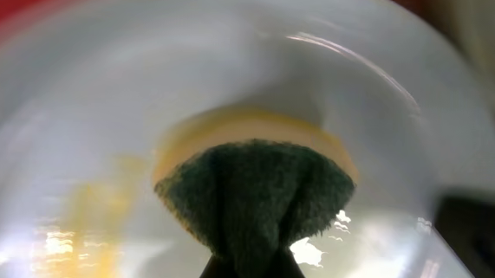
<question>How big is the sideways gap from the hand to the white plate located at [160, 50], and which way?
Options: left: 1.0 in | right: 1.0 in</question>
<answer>left: 1.0 in</answer>
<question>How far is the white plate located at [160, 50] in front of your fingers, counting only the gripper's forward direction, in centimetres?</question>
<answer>0.9 cm</answer>
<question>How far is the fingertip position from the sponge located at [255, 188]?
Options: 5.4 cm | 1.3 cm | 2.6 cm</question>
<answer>2.6 cm</answer>
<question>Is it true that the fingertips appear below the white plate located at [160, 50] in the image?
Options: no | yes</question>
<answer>yes</answer>
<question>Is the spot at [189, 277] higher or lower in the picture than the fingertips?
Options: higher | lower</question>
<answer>lower</answer>
